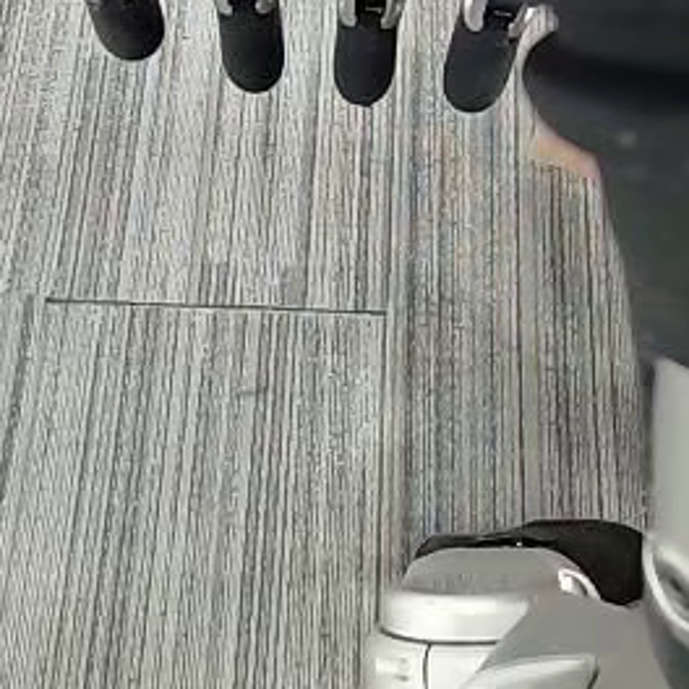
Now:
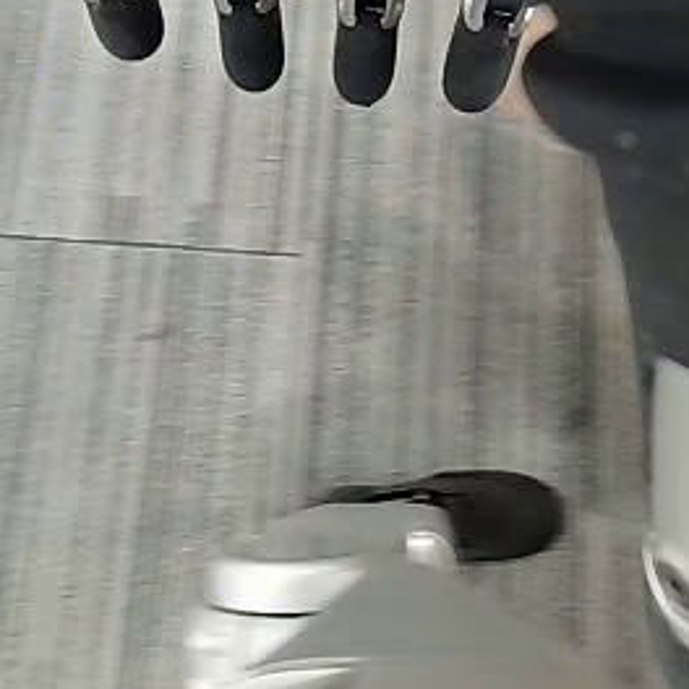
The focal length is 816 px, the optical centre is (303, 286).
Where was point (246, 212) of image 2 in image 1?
[330, 274]
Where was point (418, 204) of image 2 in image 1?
[493, 262]
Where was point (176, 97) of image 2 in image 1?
[260, 171]
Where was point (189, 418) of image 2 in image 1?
[287, 470]
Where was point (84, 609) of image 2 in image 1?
[196, 655]
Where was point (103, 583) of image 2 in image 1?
[212, 629]
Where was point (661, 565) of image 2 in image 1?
on the gripper
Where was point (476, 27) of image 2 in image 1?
on the gripper
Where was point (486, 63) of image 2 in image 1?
on the gripper
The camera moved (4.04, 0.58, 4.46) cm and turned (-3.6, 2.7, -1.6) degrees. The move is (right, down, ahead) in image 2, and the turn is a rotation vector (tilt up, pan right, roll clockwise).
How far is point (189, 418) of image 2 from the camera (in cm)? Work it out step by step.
Match in image 1: (287, 470)
Lens distortion: small
Corrected for the turn = (287, 470) rotated by (3.6, -2.7, 1.6) degrees = (245, 416)
Disparity in x = 245 - 189 = 56 px
Pixels from centre = 245 - 303 = -58 px
Depth = (focal length × move right - pixels from centre × move ahead) / disparity = (816 × 4.04 - (-58) × 4.46) / 56 = (3296.64 - (-258.68)) / 56 = 3555.32 / 56 = 63.5 cm
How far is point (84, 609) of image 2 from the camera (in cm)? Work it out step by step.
Match in image 1: (196, 655)
Lens distortion: small
Corrected for the turn = (196, 655) rotated by (3.6, -2.7, 1.6) degrees = (150, 594)
Disparity in x = 150 - 84 = 66 px
Pixels from centre = 150 - 303 = -153 px
Depth = (focal length × move right - pixels from centre × move ahead) / disparity = (816 × 4.04 - (-153) × 4.46) / 66 = (3296.64 - (-682.38)) / 66 = 3979.02 / 66 = 60.3 cm
